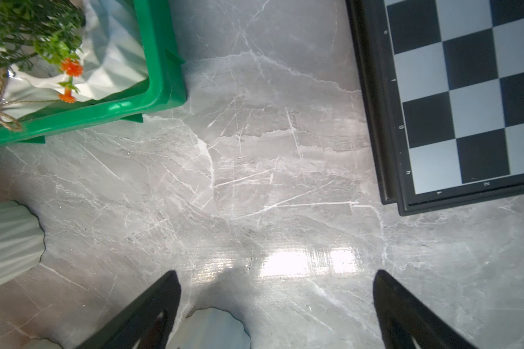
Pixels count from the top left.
sideways offset of the black-framed chessboard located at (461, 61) from fingertips: Right 14 cm
approach-axis distance from the jaw tips to the black-framed chessboard: 11 cm
